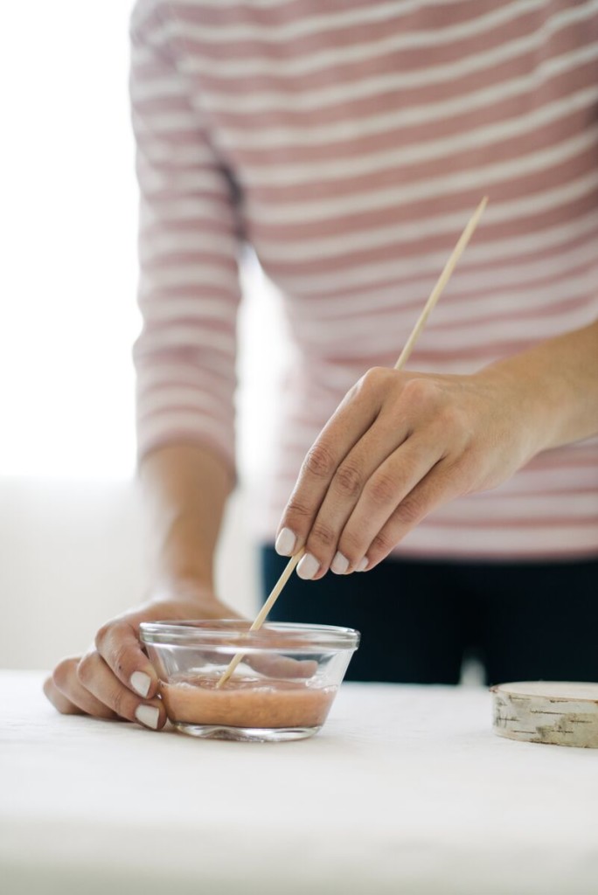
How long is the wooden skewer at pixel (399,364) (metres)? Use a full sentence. The longest side of the wooden skewer at pixel (399,364) is approximately 0.258m.
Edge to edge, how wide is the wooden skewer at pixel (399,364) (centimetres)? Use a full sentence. The span of the wooden skewer at pixel (399,364) from edge to edge is 0.3cm.
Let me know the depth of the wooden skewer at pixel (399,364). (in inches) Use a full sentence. From the lens, the wooden skewer at pixel (399,364) is about 27.1in away.
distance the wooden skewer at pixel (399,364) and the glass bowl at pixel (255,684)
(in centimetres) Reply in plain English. Straight-line distance, the wooden skewer at pixel (399,364) to the glass bowl at pixel (255,684): 16.1cm.
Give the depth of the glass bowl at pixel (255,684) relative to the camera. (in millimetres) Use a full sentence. The distance between the lens and the glass bowl at pixel (255,684) is 638mm.
